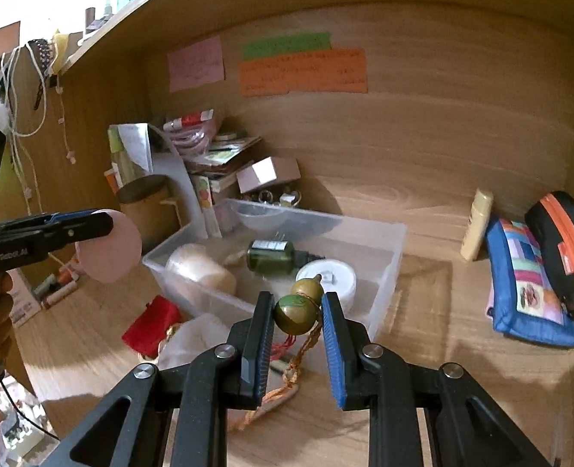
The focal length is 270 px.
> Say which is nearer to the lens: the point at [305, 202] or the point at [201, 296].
The point at [201, 296] is in front.
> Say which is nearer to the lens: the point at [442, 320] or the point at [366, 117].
The point at [442, 320] is in front.
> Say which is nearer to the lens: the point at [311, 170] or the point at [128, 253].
The point at [128, 253] is in front.
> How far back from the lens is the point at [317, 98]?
Somewhere near 13.8 inches.
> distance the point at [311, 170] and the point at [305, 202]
Close to 2.4 inches.
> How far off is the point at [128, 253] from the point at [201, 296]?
approx 3.2 inches
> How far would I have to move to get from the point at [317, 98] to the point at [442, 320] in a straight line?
It comes to 13.2 inches.
